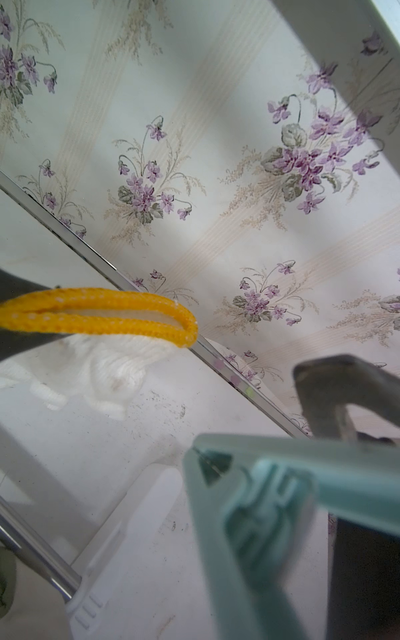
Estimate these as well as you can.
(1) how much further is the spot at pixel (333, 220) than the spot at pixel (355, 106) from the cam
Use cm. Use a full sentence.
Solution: The spot at pixel (333, 220) sits deeper in the scene than the spot at pixel (355, 106), by 6.0 cm.
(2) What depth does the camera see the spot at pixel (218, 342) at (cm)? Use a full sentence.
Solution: From the viewpoint of this photo, the spot at pixel (218, 342) is 45.8 cm away.
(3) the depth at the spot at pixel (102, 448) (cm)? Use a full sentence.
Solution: The estimated depth of the spot at pixel (102, 448) from the camera is 26.6 cm.
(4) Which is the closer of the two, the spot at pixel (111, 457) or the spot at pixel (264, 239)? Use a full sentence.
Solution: Of the spot at pixel (111, 457) and the spot at pixel (264, 239), nearest the camera position is the spot at pixel (111, 457).
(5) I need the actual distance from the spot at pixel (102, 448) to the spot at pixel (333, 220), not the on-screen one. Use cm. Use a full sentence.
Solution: The spot at pixel (102, 448) and the spot at pixel (333, 220) are 37.4 cm apart.
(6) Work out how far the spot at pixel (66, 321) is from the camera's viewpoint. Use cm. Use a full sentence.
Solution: From the lens, the spot at pixel (66, 321) is about 6.9 cm away.
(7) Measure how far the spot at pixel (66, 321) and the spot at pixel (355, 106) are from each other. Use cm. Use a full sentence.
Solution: The distance separating the spot at pixel (66, 321) and the spot at pixel (355, 106) is roughly 29.6 cm.
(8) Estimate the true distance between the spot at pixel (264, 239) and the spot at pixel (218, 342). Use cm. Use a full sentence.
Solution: The 3D distance between the spot at pixel (264, 239) and the spot at pixel (218, 342) comes to 22.3 cm.
